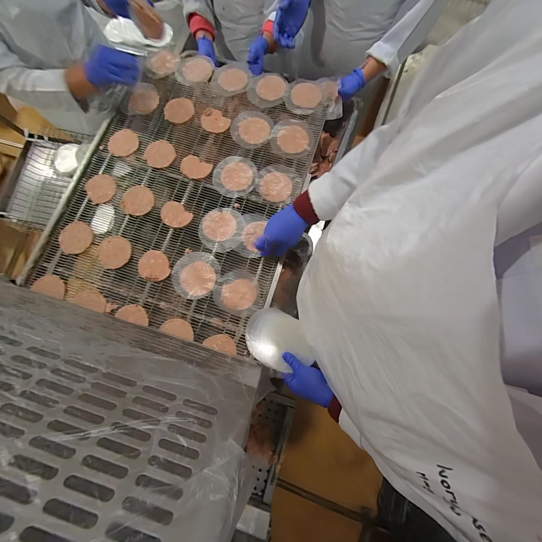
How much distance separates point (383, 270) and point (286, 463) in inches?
73.23

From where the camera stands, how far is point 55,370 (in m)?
0.311

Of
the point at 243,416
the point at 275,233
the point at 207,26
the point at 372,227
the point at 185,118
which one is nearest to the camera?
the point at 372,227

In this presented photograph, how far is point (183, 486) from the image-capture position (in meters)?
0.232

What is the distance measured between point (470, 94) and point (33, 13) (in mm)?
1129

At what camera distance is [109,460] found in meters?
0.240

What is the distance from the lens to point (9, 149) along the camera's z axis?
1814 mm

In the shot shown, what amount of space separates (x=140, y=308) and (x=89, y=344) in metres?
0.220

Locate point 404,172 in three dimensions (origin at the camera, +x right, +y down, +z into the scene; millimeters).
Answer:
(93, -69, 159)

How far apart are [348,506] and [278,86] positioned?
7.200ft

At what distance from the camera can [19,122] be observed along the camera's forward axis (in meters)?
1.377

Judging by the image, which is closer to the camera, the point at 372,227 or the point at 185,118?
the point at 372,227

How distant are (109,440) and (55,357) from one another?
162 mm

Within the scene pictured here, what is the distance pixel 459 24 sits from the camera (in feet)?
3.205

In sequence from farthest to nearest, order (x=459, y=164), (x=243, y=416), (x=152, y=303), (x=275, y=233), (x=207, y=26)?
(x=207, y=26) → (x=152, y=303) → (x=275, y=233) → (x=243, y=416) → (x=459, y=164)

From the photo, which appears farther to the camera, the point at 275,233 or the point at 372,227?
the point at 275,233

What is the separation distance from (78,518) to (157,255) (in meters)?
0.489

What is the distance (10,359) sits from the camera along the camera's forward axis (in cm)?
30.9

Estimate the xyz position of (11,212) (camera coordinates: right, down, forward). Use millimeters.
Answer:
(-1102, -251, 976)

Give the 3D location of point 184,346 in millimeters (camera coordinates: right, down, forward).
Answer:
(-172, 148, 456)

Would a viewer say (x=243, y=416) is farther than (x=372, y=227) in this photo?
Yes

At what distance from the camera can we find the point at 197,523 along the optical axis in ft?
0.690

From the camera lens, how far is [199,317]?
1.885ft
